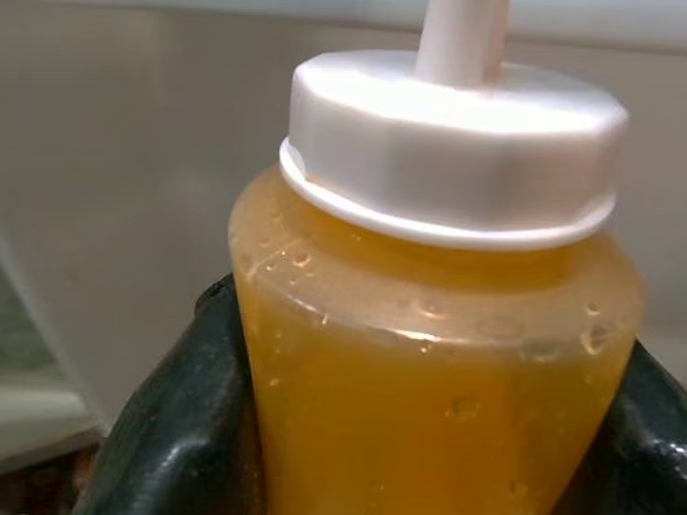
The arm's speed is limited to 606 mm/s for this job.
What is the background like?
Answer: Plain, pale grey, smooth surface
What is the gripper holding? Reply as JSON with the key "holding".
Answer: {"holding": "squeeze bottle"}
What's the 3D distance the amber squeeze bottle @ (434, 381) to the point at (331, 62)? [cm]
Answer: 3.9 centimetres.
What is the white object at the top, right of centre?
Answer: It is a white cap with a nozzle.
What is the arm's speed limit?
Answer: The arm's speed limit is 606 mm/s.
